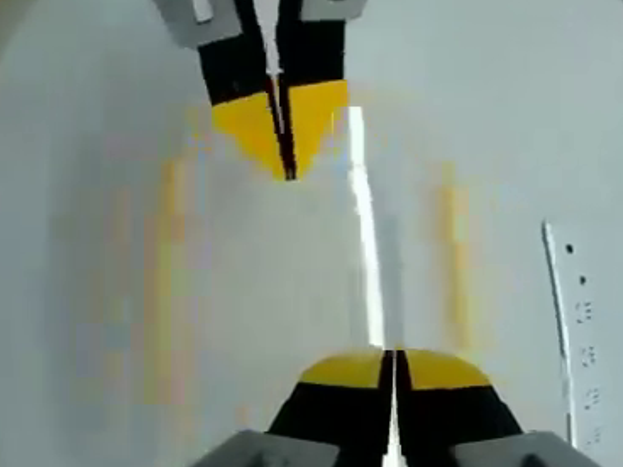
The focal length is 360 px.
distance camera the surface at (544, 241)
(a) 5.1 inches
(b) 7.2 inches
(c) 10.2 inches

(c)

Distance of the surface at (105, 202) from the lens?
(a) 8.8 inches
(b) 18.9 inches

(a)

Distance of the surface at (490, 236) from the lens?
(a) 5.0 inches
(b) 2.5 inches
(c) 10.0 inches

(c)

Say how far the surface at (544, 241) is from the surface at (544, 207).
(a) 0.7 inches
(b) 0.2 inches
(c) 0.4 inches
(d) 1.3 inches

(d)

If I'm looking through this camera, how far away is the surface at (544, 207)?
(a) 5.4 inches
(b) 10.6 inches

(b)

I need to know if the surface at (542, 142) is closer than 4.9 inches to the camera.
(a) Yes
(b) No

(b)

Between the surface at (542, 142) and the surface at (105, 202), what's the distance?
(a) 54.8 inches
(b) 8.0 inches
(c) 28.9 inches
(d) 15.3 inches

(d)

